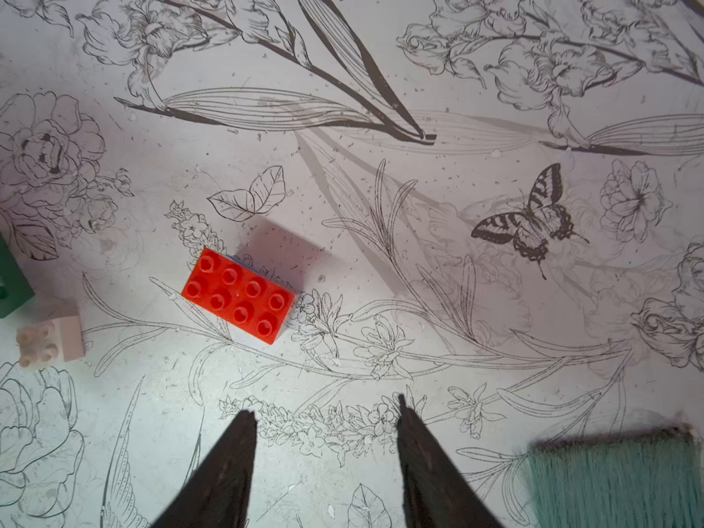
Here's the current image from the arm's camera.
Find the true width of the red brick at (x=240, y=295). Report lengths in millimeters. 32 millimeters
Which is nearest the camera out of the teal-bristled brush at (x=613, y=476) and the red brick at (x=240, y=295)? The red brick
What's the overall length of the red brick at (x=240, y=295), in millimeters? 64 millimeters
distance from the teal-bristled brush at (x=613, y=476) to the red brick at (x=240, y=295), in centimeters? 29.1 centimeters
